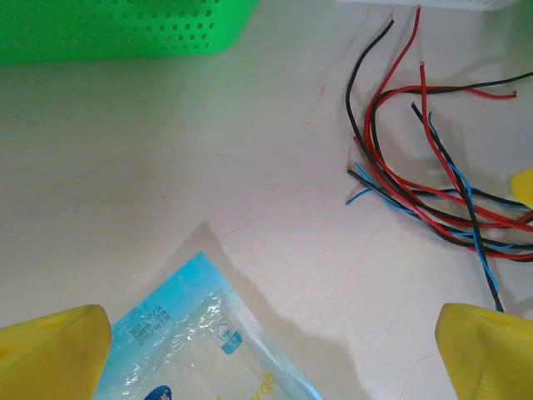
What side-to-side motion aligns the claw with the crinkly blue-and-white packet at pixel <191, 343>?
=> left: 4.4 cm
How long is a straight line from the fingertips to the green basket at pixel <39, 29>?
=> 18.0 cm
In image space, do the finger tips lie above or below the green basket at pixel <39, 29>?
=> below
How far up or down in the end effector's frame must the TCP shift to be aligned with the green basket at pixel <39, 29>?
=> up: 7.8 cm
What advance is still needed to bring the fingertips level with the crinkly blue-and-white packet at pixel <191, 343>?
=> 5.9 cm
